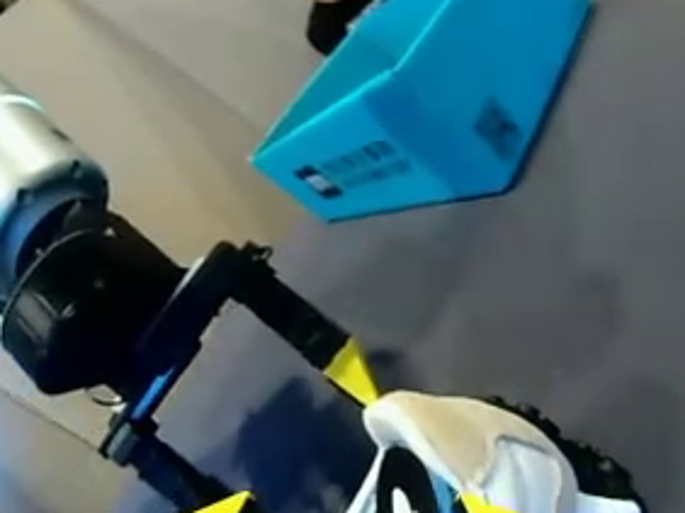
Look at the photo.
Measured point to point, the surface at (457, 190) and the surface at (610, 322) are 22.7 cm apart.
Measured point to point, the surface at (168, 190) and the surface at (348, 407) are 140.6 cm apart.
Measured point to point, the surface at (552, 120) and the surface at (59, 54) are 170.5 cm apart.
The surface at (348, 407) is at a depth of 40.8 cm.
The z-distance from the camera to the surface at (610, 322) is 25.6 cm.
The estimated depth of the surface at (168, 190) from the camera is 163.8 cm.
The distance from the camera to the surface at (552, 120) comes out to 42.6 cm.
